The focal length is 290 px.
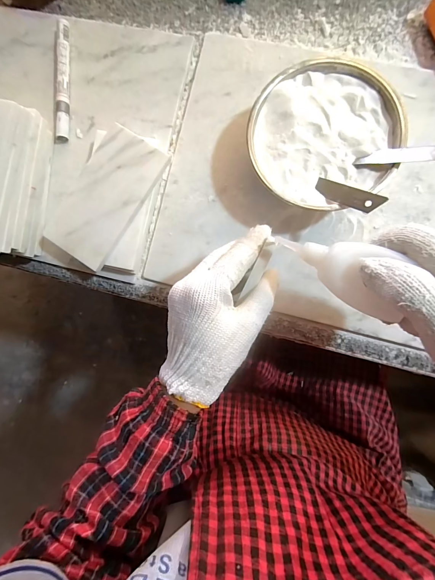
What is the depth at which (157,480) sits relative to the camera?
233 mm

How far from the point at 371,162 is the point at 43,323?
1.287 metres

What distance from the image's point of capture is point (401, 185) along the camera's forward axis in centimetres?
32.6

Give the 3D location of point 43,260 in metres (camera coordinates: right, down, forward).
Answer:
(-0.212, -0.036, 0.359)

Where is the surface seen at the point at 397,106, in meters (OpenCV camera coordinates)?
(0.172, -0.175, 0.281)

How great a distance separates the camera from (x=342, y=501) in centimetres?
23.9

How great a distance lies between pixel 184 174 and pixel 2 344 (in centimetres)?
125.4

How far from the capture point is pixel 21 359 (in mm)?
1194

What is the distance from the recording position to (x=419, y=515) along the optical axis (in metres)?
0.473

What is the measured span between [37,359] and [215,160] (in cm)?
120.6

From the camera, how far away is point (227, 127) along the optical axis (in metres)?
0.345

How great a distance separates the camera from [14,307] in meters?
1.206

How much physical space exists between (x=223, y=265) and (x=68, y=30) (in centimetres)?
36.8

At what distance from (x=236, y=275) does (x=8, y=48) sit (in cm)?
42.8

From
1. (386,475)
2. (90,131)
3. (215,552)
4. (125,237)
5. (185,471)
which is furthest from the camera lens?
(386,475)

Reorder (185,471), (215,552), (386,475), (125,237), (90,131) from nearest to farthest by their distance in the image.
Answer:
(215,552)
(185,471)
(125,237)
(90,131)
(386,475)

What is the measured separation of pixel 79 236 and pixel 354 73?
328 mm

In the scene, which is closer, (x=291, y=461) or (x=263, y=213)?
(x=291, y=461)

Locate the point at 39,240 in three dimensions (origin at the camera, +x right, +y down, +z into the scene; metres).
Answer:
(-0.213, -0.059, 0.351)

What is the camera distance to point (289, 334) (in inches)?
13.57

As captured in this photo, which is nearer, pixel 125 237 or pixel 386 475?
pixel 125 237

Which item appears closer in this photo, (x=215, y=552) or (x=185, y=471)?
(x=215, y=552)

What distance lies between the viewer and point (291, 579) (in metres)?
0.174
